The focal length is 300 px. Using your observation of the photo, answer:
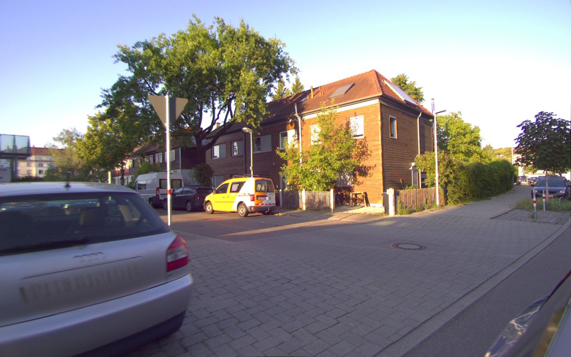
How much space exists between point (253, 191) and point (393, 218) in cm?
597

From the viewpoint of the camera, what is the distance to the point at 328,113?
52.1 ft

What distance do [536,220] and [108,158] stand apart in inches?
1550

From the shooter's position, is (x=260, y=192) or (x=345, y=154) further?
(x=345, y=154)

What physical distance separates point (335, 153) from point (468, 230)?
783cm

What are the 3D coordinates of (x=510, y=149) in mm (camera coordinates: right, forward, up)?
(37507, 48399, 4018)

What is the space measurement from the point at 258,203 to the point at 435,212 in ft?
24.8

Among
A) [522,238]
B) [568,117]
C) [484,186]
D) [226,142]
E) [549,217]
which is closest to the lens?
[522,238]

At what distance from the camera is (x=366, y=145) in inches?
673

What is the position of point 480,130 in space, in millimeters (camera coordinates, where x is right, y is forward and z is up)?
(17448, 25928, 3773)

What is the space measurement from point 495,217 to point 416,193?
309 centimetres

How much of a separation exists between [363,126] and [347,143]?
7.43ft

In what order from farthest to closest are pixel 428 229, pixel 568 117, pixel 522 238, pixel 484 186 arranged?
1. pixel 484 186
2. pixel 568 117
3. pixel 428 229
4. pixel 522 238

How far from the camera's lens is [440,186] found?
50.1 feet

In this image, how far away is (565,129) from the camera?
15.3 m

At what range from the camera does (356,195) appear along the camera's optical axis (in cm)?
1766

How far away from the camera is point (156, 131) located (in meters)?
21.1

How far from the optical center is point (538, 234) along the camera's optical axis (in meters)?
7.62

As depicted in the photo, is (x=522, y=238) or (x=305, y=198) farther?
(x=305, y=198)

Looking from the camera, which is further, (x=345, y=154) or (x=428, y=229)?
(x=345, y=154)

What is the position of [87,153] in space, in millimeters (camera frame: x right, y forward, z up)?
(-23834, 36308, 2574)

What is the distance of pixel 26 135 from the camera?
2318 cm

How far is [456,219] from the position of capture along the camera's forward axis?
33.8 feet
